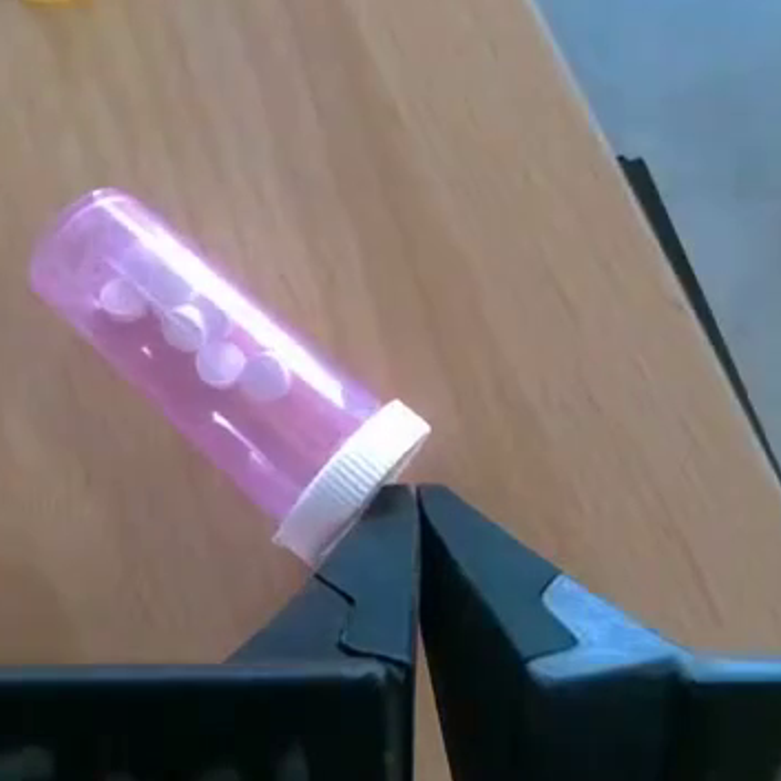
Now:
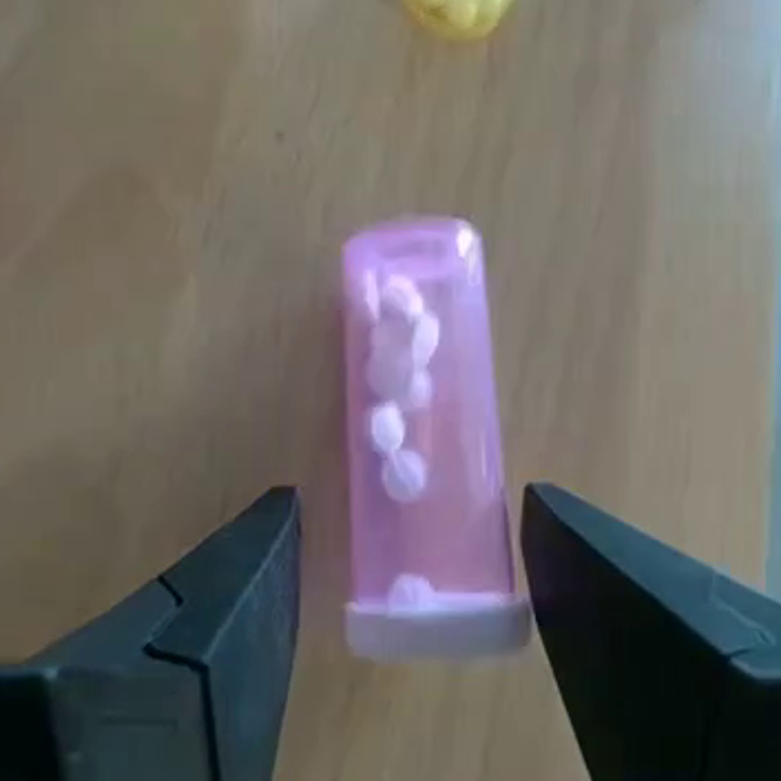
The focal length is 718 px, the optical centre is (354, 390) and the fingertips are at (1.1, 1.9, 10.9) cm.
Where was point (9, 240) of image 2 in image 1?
out of view
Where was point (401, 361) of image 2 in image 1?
[182, 310]
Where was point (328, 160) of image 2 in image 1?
[37, 183]
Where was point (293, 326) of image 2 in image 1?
[75, 366]
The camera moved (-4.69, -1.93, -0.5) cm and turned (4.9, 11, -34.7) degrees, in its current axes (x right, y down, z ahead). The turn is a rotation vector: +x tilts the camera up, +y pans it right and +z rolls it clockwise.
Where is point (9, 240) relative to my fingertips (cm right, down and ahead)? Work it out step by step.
Match in image 1: out of view, so can't triangulate
Depth by eye ≈ 11.2 cm
Right of the camera = (x − centre x) × depth ÷ focal length = (9 − 354) × 11.2 ÷ 718 = -5.4 cm
Down from the camera = (y − centre y) × depth ÷ focal length = (240 − 390) × 11.2 ÷ 718 = -2.3 cm
Offset = (right, down, depth) − fingertips = (-5.4, -2.3, 11.2) − (1.1, 1.9, 10.9) = (-6.5, -4.2, 0.3) cm
Between the fingers? no
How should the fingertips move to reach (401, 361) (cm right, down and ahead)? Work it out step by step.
Match in image 1: (182, 310)
Lens distortion: small
With the camera's turn undone = (182, 310) rotated by (-4.9, -11, 34.7) degrees = (103, 236)
Disparity in x = 103 − 401 = -298 px
Pixels from centre = 103 − 354 = -251 px
Depth = (focal length × move right − pixels from centre × move ahead) ÷ disparity = (718 × (-4.69) − (-251) × (-0.5)) ÷ (-298) = (-3367.42 − 125.5) ÷ (-298) = -3492.92 ÷ (-298) = 11.7 cm
Right of the camera = (x − centre x) × depth ÷ focal length = (401 − 354) × 11.7 ÷ 718 = 0.8 cm
Down from the camera = (y − centre y) × depth ÷ focal length = (361 − 390) × 11.7 ÷ 718 = -0.5 cm
Offset = (right, down, depth) − fingertips = (0.8, -0.5, 11.7) − (1.1, 1.9, 10.9) = (-0.3, -2.4, 0.8) cm
Between the fingers? no
